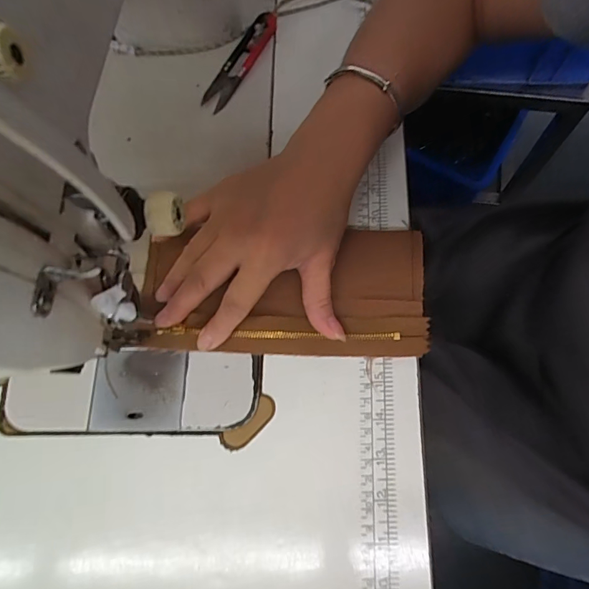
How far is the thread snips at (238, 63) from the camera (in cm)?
36.7
